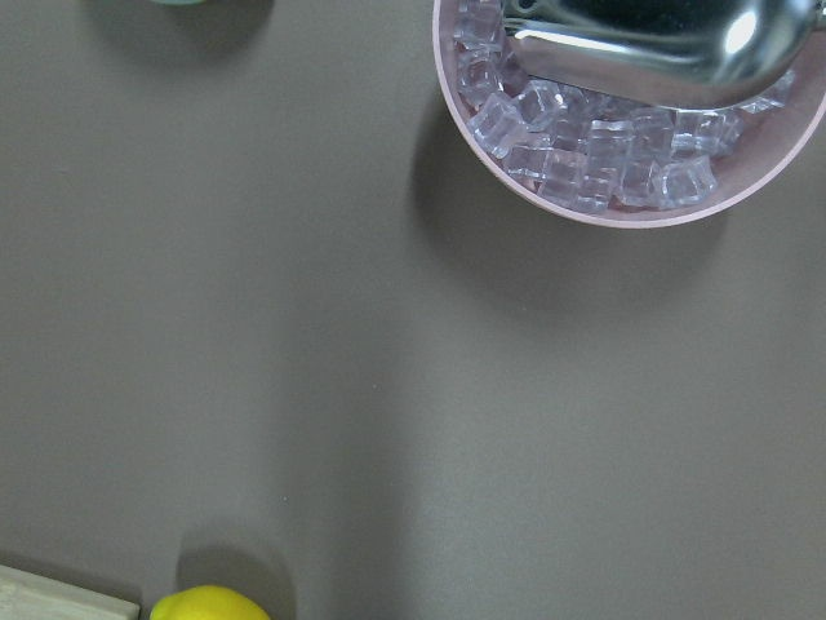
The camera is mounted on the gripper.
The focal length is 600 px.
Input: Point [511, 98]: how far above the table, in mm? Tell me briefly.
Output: Its height is 53 mm.
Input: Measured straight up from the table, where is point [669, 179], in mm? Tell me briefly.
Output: Its height is 60 mm.
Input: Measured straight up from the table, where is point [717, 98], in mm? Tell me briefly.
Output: It's 89 mm up.
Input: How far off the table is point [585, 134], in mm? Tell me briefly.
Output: It's 57 mm up.
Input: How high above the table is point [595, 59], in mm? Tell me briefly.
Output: It's 85 mm up.
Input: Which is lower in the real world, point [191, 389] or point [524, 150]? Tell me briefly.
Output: It's point [191, 389].
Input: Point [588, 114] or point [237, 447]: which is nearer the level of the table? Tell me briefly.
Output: Point [237, 447] is lower.
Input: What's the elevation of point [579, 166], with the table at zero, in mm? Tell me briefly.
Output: It's 54 mm up.
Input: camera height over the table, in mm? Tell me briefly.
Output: It's 391 mm up.
